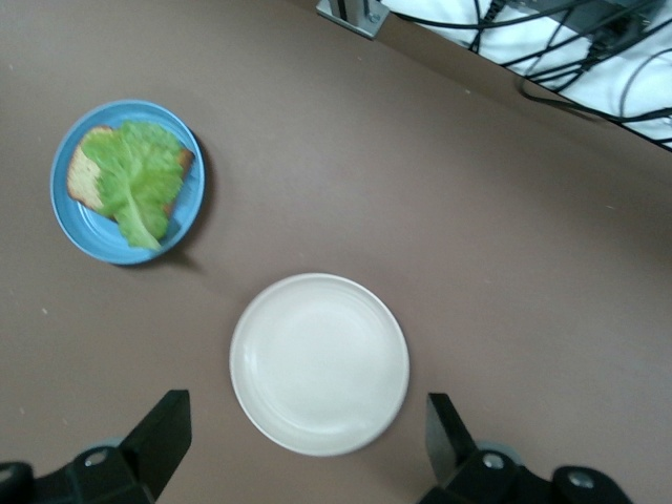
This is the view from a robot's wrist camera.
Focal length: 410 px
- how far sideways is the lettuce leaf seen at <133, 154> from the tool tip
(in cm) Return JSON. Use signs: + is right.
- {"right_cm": -22.2}
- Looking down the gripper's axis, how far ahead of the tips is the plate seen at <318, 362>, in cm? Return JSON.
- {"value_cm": 29.2}
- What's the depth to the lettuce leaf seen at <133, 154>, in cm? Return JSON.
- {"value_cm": 46.4}
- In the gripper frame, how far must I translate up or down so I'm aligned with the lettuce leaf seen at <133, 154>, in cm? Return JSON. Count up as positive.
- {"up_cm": 13.8}
